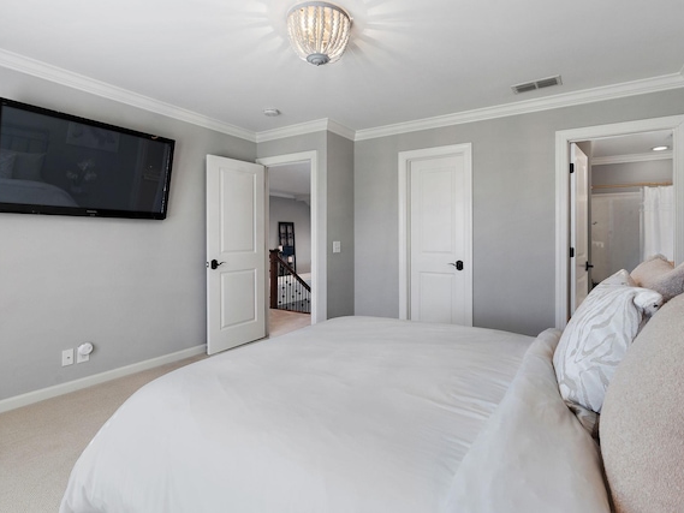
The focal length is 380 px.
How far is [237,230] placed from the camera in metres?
3.99

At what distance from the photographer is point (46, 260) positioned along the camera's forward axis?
2.80 metres

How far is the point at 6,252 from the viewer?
2620 millimetres

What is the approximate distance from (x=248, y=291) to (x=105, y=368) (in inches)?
57.1

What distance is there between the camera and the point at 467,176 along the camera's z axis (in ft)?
11.9

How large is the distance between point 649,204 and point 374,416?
5318mm

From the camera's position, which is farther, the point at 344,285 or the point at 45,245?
the point at 344,285

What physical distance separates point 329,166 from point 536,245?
2117 millimetres

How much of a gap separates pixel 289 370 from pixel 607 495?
3.38 ft

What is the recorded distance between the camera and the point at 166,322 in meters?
3.57

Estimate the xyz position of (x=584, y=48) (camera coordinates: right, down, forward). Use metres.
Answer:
(1.56, -1.34, 2.37)

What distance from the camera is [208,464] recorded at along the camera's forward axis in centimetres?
102

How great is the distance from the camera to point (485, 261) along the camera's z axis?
11.7 feet

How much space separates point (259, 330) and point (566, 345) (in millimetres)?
3574

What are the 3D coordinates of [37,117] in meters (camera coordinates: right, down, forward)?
(-2.03, -0.93, 2.60)

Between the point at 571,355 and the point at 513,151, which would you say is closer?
the point at 571,355

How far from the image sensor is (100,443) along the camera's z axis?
4.16 feet

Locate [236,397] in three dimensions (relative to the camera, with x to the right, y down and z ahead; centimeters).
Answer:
(-33, 45, 121)

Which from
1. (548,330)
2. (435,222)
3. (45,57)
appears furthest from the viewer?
(435,222)

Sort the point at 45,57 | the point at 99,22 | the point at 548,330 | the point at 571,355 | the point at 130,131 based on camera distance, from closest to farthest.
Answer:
1. the point at 571,355
2. the point at 548,330
3. the point at 99,22
4. the point at 45,57
5. the point at 130,131

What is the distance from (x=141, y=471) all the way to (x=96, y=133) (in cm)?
268

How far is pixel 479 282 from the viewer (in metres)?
3.60

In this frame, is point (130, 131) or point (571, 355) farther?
point (130, 131)
